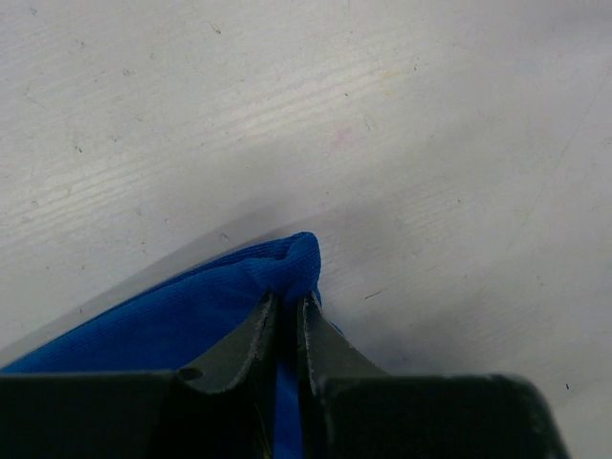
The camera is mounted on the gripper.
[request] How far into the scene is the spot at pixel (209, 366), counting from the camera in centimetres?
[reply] Approx. 7.6 cm.
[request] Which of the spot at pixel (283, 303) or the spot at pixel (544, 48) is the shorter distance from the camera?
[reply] The spot at pixel (283, 303).
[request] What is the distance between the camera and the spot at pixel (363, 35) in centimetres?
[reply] Approx. 17.2 cm.
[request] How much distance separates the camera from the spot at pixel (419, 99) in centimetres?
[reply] Approx. 18.2 cm.
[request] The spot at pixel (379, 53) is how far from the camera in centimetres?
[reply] Approx. 17.5 cm.
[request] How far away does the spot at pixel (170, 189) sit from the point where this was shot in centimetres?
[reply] Approx. 17.5 cm.
